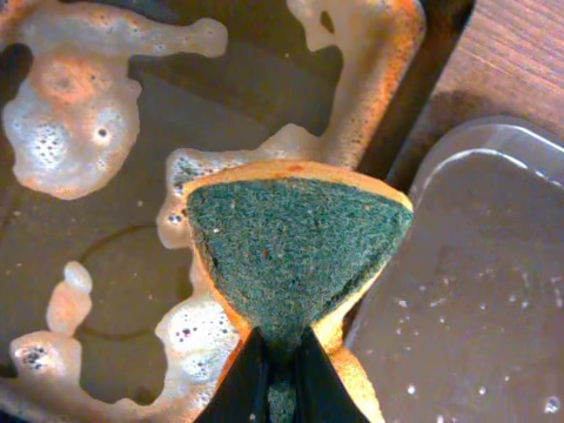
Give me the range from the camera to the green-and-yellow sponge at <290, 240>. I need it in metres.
0.087

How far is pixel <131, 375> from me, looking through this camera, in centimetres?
17.1

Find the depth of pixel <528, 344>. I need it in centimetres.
19.9

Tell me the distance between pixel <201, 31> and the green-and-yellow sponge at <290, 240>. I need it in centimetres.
13.3

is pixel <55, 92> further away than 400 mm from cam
no

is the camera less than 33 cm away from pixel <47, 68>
yes

